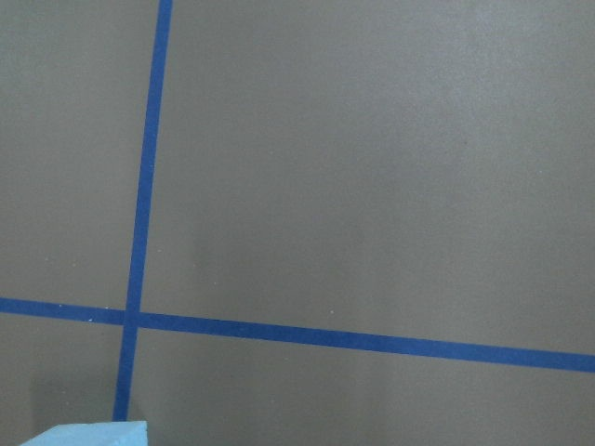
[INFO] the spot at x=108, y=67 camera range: 30.3 centimetres
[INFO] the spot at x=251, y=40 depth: 29.3 centimetres
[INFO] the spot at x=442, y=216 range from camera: 26.8 centimetres
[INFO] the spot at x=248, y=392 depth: 27.1 centimetres
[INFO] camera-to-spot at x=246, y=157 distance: 28.5 centimetres
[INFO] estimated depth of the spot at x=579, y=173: 26.1 centimetres
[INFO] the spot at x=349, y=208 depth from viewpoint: 27.5 centimetres
